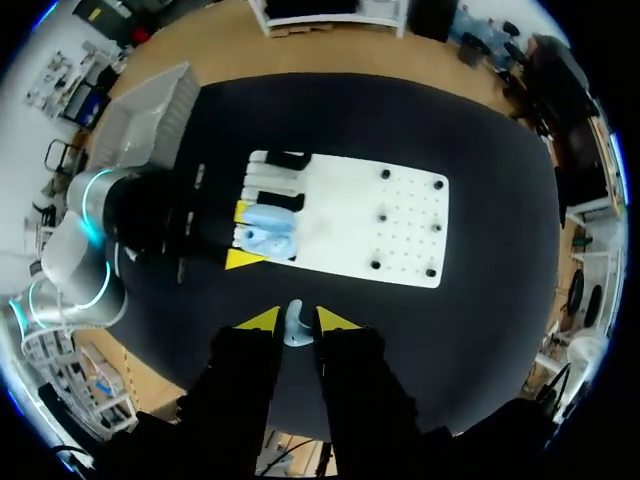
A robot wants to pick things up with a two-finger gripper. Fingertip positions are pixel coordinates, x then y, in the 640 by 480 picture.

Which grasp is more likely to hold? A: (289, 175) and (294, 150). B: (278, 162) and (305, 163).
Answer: A

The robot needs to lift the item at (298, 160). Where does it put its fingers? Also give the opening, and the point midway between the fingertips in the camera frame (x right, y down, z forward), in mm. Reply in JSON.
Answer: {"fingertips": [[287, 176], [293, 149]], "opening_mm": 42, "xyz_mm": [-22, -98, 283]}

